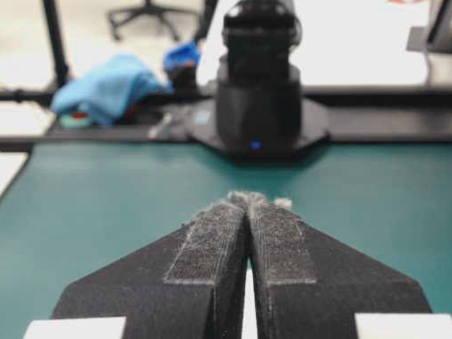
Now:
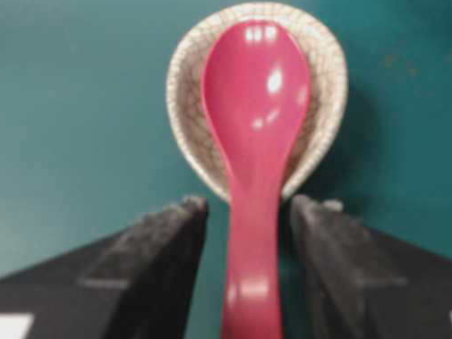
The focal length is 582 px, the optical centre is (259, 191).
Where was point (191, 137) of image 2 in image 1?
out of view
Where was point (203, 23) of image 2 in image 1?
out of view
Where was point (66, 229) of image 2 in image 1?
out of view
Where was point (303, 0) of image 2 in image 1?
out of view
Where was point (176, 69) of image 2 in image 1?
out of view
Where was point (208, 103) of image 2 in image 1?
out of view
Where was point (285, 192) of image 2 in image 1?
out of view
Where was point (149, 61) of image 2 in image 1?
out of view
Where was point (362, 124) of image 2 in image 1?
out of view
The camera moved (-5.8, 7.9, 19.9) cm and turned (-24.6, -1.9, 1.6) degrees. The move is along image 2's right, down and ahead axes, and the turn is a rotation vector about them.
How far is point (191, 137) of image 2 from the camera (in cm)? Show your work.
Same point in image 1: out of view, so can't triangulate
Depth: about 19.5 cm
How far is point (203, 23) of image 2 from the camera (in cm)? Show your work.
Same point in image 1: out of view, so can't triangulate
Depth: about 22.0 cm
